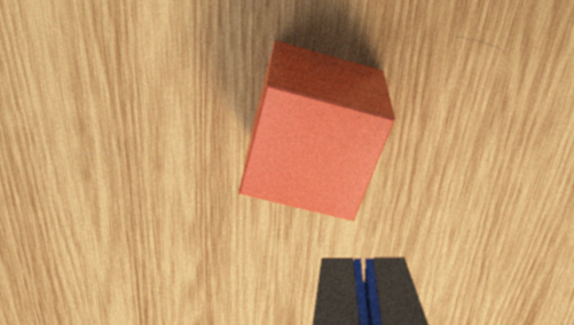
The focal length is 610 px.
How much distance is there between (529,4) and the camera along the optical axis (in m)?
0.20

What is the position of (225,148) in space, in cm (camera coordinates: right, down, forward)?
(-2.3, -0.5, 22.7)

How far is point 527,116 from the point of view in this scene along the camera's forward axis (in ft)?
0.71

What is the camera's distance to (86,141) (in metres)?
0.23

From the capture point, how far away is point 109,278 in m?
0.26

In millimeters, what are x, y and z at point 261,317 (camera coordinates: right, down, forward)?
(-11, 70, 270)

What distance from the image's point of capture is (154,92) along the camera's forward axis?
217mm

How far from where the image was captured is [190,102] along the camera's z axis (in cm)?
21.9

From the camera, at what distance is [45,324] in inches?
10.93

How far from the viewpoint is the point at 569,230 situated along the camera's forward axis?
239 mm
